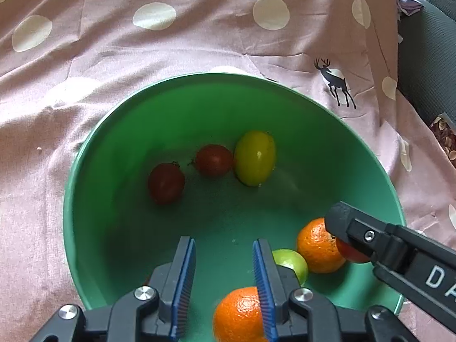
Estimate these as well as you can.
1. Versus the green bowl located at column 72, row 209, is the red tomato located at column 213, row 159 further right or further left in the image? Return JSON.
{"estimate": "right"}
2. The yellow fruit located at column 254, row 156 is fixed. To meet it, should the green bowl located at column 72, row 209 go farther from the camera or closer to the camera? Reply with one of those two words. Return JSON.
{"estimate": "farther"}
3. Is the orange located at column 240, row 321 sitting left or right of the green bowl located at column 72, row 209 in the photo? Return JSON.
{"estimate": "right"}
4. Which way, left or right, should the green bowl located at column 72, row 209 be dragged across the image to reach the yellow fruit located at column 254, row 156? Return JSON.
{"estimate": "right"}
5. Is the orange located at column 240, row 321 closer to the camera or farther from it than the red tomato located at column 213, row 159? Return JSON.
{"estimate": "closer"}
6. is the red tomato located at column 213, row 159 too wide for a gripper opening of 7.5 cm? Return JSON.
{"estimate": false}
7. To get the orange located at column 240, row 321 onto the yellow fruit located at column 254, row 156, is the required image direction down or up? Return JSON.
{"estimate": "up"}
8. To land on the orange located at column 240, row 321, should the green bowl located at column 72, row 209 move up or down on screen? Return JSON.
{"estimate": "down"}
